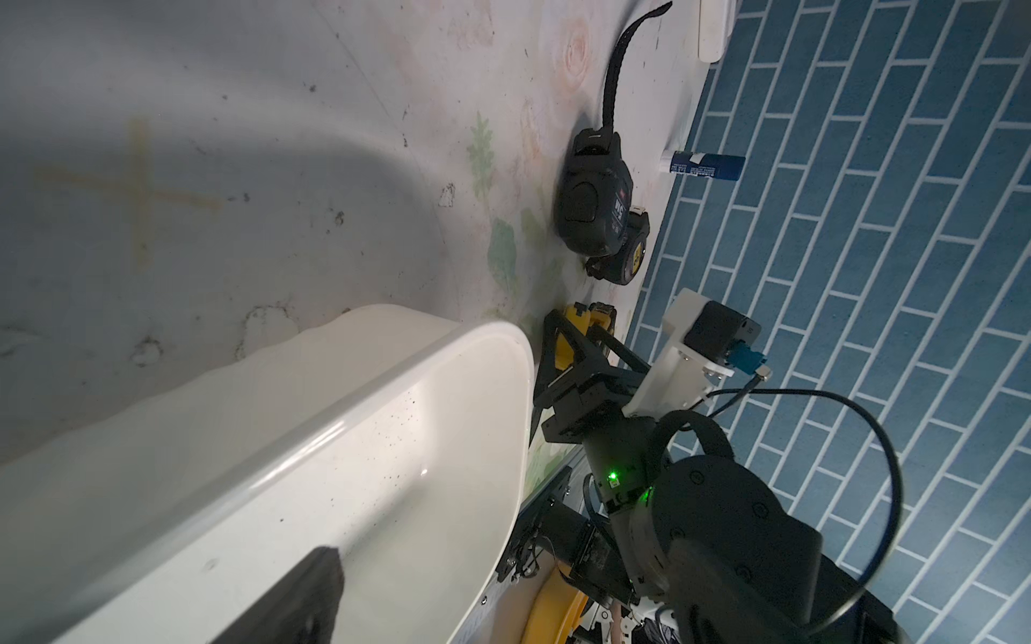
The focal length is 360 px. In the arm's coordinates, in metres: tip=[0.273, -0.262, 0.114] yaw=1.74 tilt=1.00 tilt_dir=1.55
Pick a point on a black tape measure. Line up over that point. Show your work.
Black tape measure: at (603, 231)
Going straight down, the gripper lands at: (289, 399)
Gap right in the image: about 0.212 m
Gap up in the image: about 0.007 m
Image right, in the arm's axes = (cos(yaw), sin(yaw)) = (cos(1.74), sin(1.74)) = (-0.168, 0.986)
Image up, in the arm's axes = (-sin(yaw), cos(yaw)) = (-0.986, -0.168)
Move = gap right * image right + gap up * image up = 0.212 * (-0.168, 0.986) + 0.007 * (-0.986, -0.168) = (-0.043, 0.208) m
Goal = tip + move = (0.273, -0.262) + (-0.043, 0.208) = (0.230, -0.054) m
Distance to move = sqrt((-0.043)^2 + 0.208^2) = 0.212 m
Already lined up (within 0.02 m)? 0.212 >= 0.02, so no
